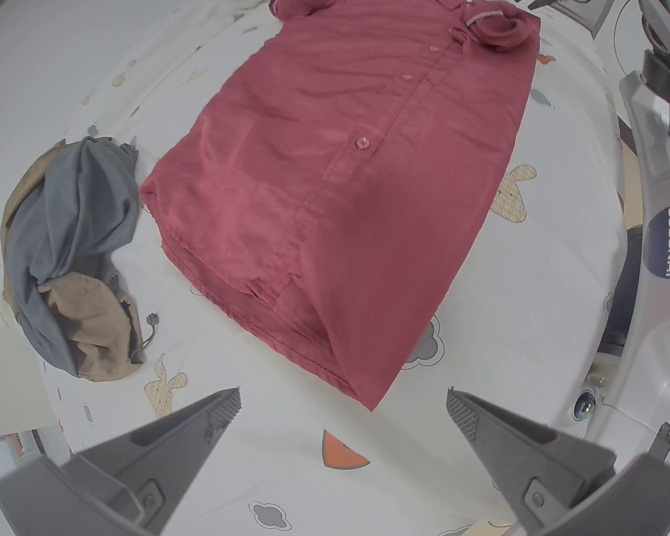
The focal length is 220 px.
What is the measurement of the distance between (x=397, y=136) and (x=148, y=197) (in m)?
0.286

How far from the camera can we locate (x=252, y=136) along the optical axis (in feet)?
0.647

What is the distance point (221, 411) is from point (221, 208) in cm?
17.2

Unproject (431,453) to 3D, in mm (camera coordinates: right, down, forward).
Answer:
(78, 148, 131)

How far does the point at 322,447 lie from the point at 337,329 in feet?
0.344

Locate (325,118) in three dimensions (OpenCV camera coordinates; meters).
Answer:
(-0.010, -0.146, 0.192)

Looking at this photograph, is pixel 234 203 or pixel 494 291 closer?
pixel 494 291

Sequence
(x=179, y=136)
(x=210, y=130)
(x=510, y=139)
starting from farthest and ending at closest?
(x=179, y=136), (x=210, y=130), (x=510, y=139)

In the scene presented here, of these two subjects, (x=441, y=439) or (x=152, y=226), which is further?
(x=152, y=226)

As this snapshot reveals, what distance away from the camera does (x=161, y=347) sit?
191 millimetres

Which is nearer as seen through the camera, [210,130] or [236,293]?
[236,293]

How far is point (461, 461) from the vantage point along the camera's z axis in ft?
0.406

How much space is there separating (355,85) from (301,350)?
0.266 m

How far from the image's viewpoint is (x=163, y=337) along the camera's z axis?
0.192m

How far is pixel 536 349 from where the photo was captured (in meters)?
0.131

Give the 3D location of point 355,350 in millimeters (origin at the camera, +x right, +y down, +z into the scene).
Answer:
(14, 56, 144)

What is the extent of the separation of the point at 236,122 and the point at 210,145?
38 millimetres

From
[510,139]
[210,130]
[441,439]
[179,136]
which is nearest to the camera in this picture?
[441,439]

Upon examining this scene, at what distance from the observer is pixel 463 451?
126mm

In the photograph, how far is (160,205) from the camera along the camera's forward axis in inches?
7.88

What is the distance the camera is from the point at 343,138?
18.4 centimetres

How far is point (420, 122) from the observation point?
17.7 cm

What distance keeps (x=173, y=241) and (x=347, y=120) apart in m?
0.210
